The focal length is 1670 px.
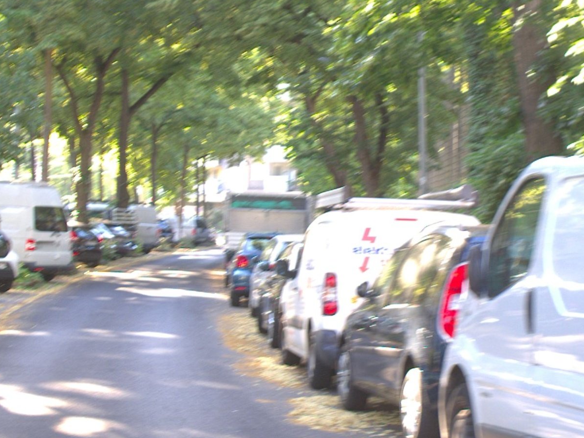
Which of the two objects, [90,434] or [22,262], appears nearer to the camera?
[90,434]

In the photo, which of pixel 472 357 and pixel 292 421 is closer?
pixel 472 357

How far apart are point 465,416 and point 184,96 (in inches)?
2432

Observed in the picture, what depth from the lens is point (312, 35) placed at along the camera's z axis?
167ft

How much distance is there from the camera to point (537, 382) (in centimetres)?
866

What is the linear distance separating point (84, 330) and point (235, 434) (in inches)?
534

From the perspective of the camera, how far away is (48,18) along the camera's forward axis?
47.3m

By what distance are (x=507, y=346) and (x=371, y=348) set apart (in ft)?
15.5

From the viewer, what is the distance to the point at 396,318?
13.0 m

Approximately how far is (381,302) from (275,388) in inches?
139

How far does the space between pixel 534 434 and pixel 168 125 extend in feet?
230

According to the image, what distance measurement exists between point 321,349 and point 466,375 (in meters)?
6.86

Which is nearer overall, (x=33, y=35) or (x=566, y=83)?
(x=566, y=83)

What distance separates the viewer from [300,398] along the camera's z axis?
16.0 m

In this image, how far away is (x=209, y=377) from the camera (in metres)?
18.1

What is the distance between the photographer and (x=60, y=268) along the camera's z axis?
1611 inches

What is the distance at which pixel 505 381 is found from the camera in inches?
362

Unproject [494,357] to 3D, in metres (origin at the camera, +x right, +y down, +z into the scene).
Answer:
(1.14, 0.78, 9.40)

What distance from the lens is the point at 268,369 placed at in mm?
19264

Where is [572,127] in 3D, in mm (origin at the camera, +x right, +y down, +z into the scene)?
(4103, -1328, 24530)

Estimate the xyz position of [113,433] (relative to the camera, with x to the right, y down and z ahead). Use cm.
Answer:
(-140, 167, 1301)

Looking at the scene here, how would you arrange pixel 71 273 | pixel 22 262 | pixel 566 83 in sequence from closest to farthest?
pixel 566 83, pixel 22 262, pixel 71 273

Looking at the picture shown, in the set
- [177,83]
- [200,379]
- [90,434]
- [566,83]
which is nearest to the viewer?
[90,434]
